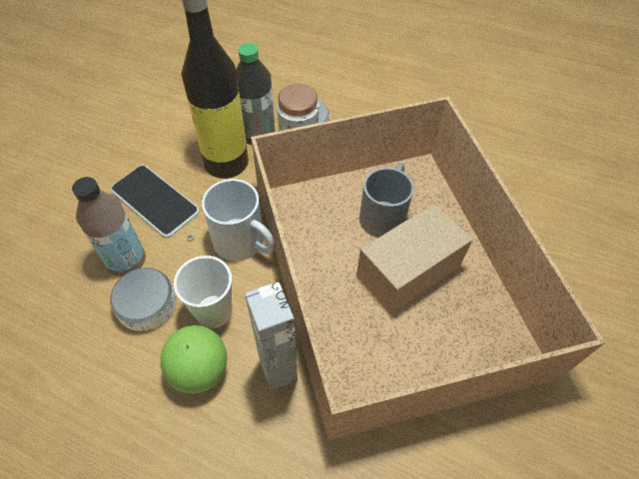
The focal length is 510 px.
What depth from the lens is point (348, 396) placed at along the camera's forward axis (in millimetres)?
641

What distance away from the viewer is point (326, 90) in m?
0.96

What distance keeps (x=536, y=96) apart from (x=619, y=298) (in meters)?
0.41

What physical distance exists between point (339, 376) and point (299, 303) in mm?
130

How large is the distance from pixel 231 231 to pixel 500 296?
0.38 m

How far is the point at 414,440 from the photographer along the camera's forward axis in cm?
61.7

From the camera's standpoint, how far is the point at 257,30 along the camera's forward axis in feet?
3.48

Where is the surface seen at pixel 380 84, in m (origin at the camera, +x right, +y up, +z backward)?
(0.114, 0.291, -0.969)

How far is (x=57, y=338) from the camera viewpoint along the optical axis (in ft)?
2.21

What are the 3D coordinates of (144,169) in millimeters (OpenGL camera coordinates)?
(-293, 118, -835)

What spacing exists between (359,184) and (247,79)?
0.24m

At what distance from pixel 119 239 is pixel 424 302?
0.42 m

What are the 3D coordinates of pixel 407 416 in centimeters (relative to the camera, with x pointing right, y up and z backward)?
(10.4, -21.0, -61.5)

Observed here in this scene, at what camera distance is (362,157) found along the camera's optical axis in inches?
32.47

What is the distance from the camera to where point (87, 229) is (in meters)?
0.63

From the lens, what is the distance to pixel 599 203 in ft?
2.69

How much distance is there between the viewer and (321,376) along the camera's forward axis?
0.54m

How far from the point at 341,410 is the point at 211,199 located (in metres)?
0.35
